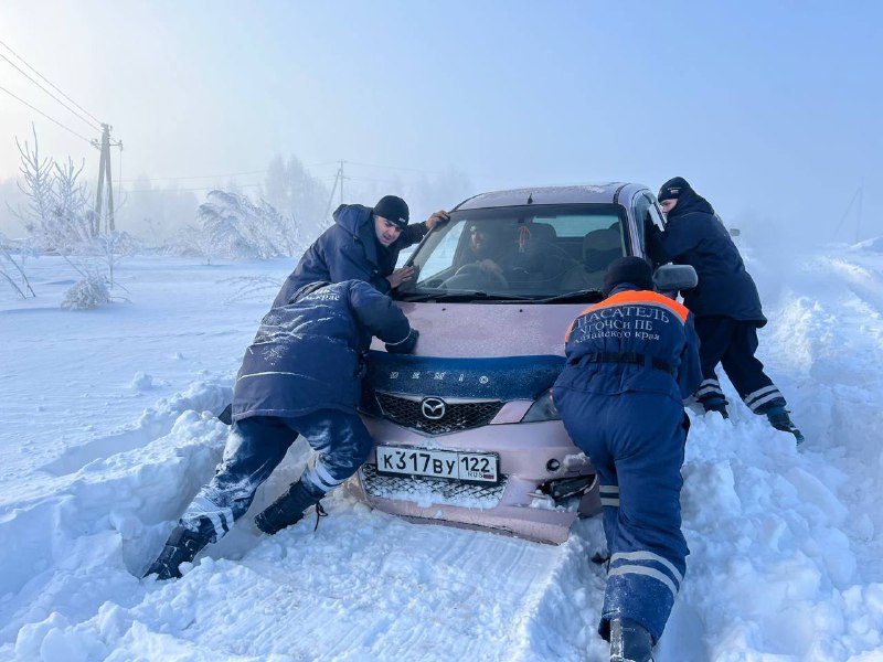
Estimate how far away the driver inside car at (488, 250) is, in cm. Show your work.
Opposite edges: (477, 224), (489, 273)
Physical span ~ 35.5 cm
Span in the image = sqrt((489 - 477)**2 + (273 - 224)**2) = 50 px
Focal length ~ 640 px
Distance = focal length * physical span / span in the image = 640 * 35.5 / 50 = 454.4 cm
